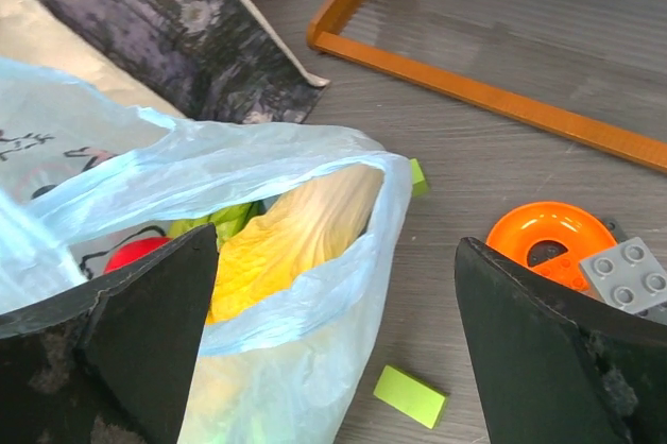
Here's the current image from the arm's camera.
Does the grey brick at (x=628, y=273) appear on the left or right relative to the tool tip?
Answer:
Right.
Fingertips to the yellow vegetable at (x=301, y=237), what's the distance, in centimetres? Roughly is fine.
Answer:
22 centimetres.
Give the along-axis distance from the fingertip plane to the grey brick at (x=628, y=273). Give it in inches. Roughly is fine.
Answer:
1 inch.
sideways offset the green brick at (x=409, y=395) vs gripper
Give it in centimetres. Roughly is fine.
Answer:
6 centimetres right.
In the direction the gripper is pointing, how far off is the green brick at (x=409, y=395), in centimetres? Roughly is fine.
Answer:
2 centimetres.
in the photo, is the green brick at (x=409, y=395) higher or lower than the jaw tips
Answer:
In the photo, the green brick at (x=409, y=395) appears lower than the jaw tips.
